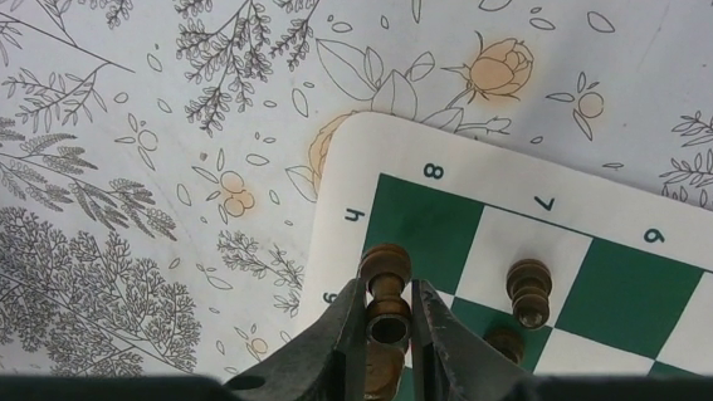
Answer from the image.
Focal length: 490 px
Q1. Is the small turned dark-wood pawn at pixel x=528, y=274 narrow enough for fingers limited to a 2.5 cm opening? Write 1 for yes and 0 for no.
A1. 1

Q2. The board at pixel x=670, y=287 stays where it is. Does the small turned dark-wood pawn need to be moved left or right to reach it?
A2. right

